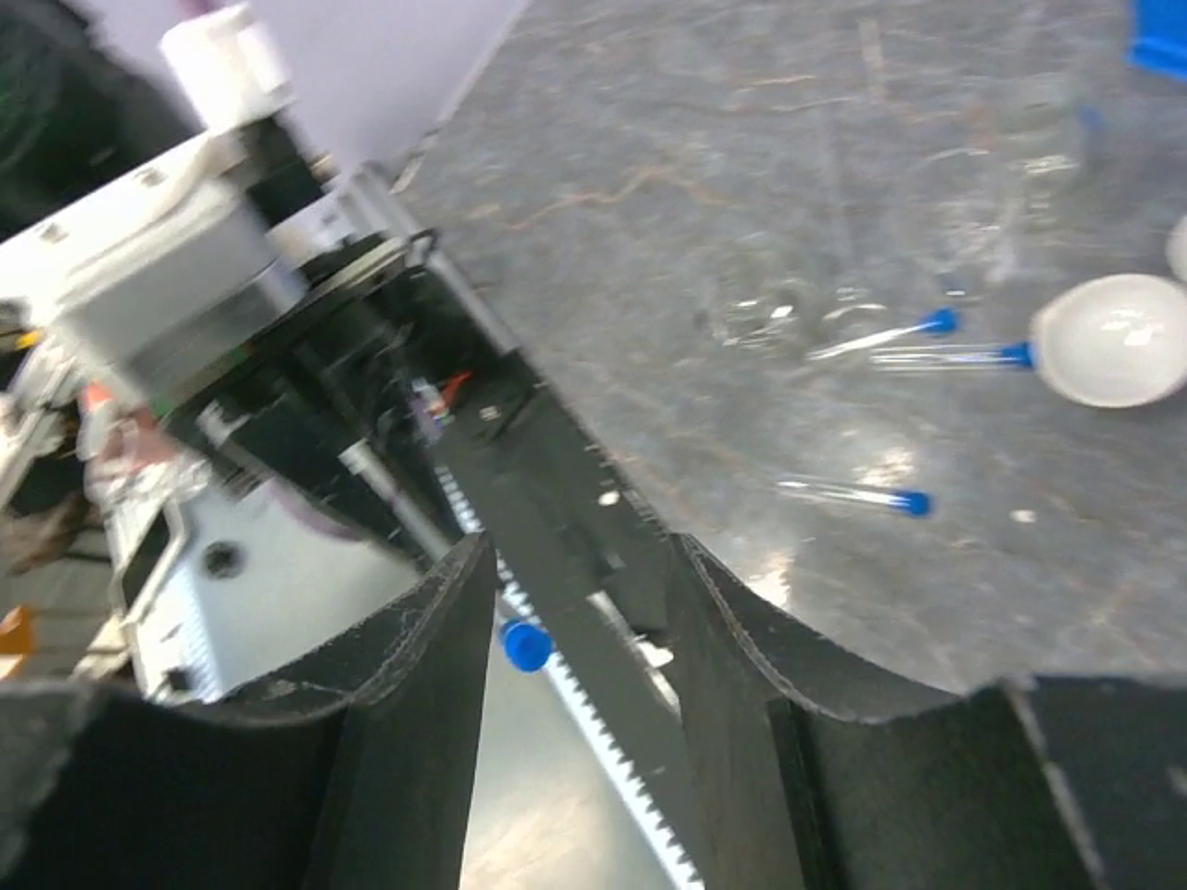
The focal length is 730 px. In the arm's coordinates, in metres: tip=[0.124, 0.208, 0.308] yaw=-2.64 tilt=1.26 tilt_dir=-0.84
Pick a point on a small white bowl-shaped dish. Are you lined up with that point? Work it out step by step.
Small white bowl-shaped dish: pixel (1113, 343)
Spot straight below the gripper: (907, 630)
Gap right in the image ≈ 0.115 m
Gap up in the image ≈ 0.126 m
Image right, in the arm's axes = (cos(yaw), sin(yaw)) = (cos(-2.64), sin(-2.64)) = (-0.877, -0.481)
Image up, in the arm's axes = (-sin(yaw), cos(yaw)) = (0.481, -0.877)
Move = gap right × image right + gap up × image up = 0.115 × (-0.877, -0.481) + 0.126 × (0.481, -0.877) = (-0.040, -0.166) m
Goal = tip + move = (0.124, 0.208) + (-0.040, -0.166) = (0.084, 0.042) m
Distance to move = √((-0.040)² + (-0.166)²) = 0.171 m
Lined up (within 0.02 m)? 0.171 ≥ 0.02, so no
